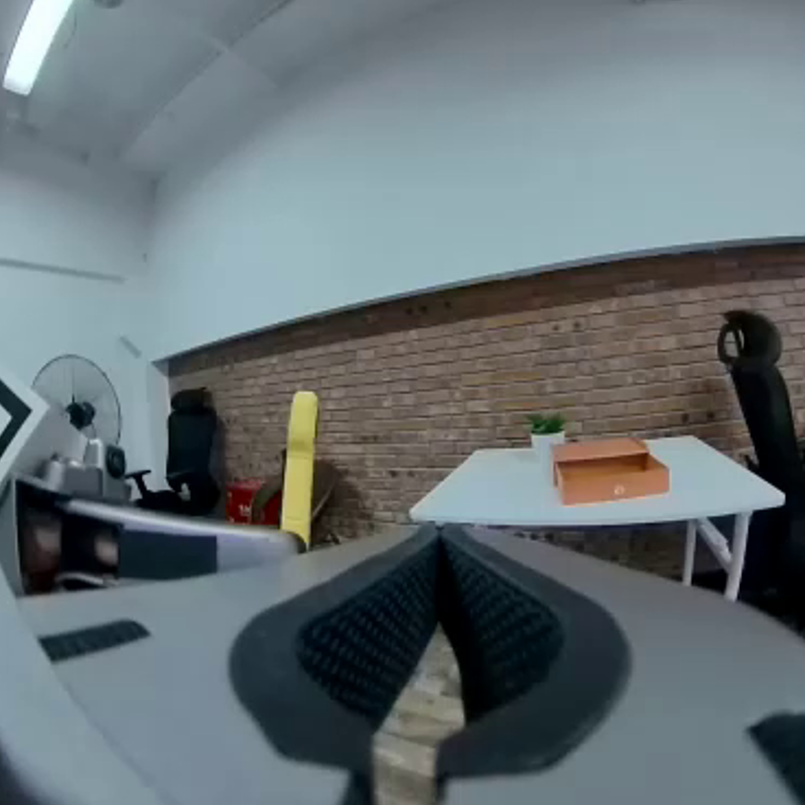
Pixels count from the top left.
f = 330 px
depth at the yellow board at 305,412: 0.165 m
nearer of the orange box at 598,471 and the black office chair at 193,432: the orange box
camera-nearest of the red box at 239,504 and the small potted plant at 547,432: the small potted plant
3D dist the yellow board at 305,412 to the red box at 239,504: 2.080 m
